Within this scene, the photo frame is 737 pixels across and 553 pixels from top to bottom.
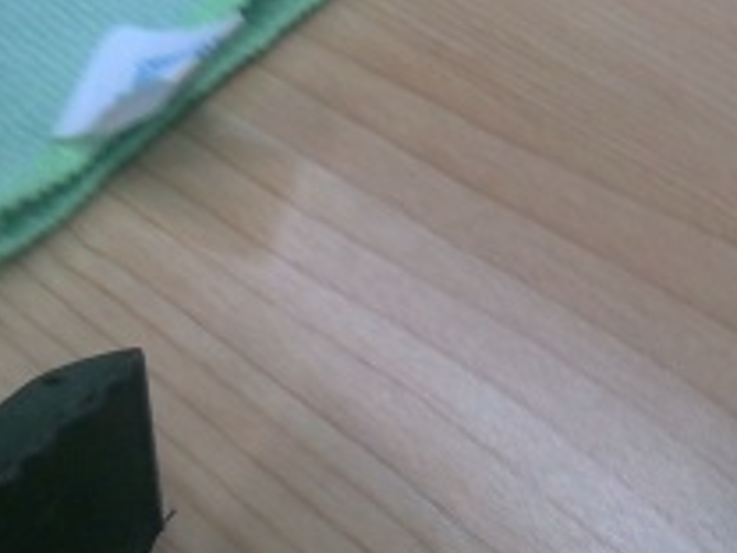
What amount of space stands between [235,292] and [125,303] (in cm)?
1.8

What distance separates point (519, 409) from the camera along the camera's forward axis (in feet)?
0.357

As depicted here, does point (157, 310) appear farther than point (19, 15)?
No

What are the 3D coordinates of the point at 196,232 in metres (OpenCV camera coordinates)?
(-0.028, -0.007, 0.132)

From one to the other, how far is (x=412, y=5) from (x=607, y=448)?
0.304 ft

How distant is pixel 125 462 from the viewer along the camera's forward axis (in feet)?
0.259

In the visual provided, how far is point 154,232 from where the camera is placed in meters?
0.133

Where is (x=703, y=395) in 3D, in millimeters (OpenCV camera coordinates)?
(48, 17, 106)

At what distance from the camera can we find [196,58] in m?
0.132

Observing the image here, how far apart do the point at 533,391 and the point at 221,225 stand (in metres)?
0.058

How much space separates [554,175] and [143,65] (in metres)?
0.069

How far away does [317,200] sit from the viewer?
0.131 m

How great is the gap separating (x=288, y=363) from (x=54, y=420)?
0.163 ft

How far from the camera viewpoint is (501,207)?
4.96 inches

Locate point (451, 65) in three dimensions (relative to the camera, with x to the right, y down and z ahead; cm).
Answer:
(1.6, -3.8, 14.2)

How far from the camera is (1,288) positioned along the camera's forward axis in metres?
0.132

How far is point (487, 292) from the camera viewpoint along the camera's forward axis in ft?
0.389

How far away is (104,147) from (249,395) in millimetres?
54

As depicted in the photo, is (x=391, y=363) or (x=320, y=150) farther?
(x=320, y=150)

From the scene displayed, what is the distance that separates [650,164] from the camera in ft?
0.414

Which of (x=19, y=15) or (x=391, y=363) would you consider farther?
(x=19, y=15)

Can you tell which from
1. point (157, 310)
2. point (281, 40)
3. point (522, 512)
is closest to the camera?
point (522, 512)

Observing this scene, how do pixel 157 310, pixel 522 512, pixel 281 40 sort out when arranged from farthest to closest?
1. pixel 281 40
2. pixel 157 310
3. pixel 522 512
